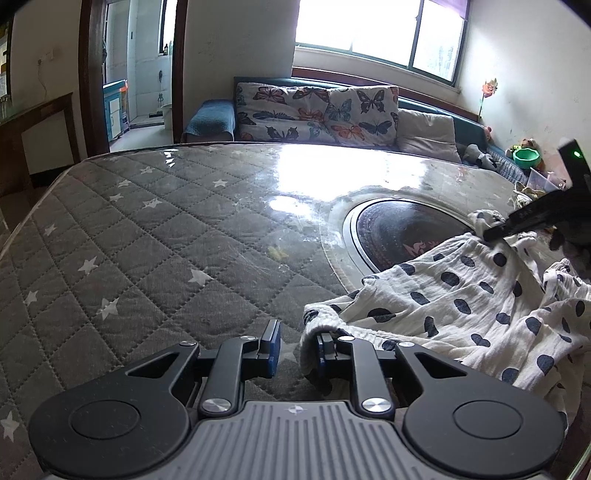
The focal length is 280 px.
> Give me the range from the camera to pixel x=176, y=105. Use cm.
159.8
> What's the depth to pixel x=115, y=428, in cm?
4.4
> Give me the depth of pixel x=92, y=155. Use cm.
166.4
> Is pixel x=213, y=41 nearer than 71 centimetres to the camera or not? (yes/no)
no
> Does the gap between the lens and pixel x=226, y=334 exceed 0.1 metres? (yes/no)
yes
